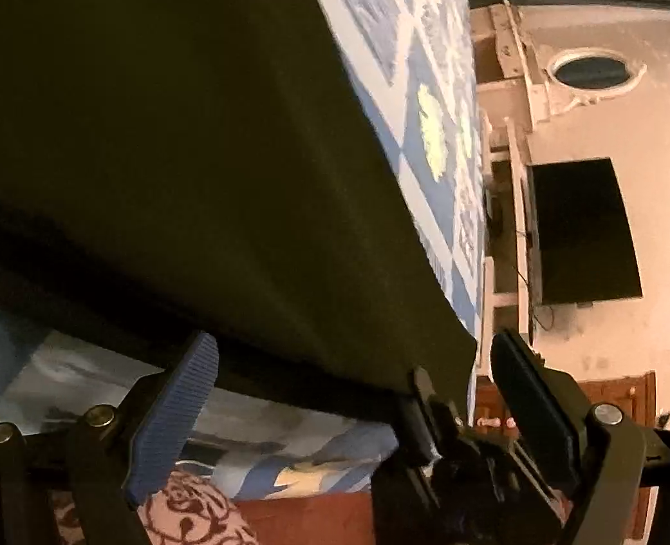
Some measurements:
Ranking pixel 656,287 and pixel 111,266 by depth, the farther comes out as pixel 656,287.
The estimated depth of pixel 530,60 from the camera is 2.35 meters.
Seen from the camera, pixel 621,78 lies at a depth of 2.10 meters.
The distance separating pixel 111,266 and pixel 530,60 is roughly 3.11 meters.
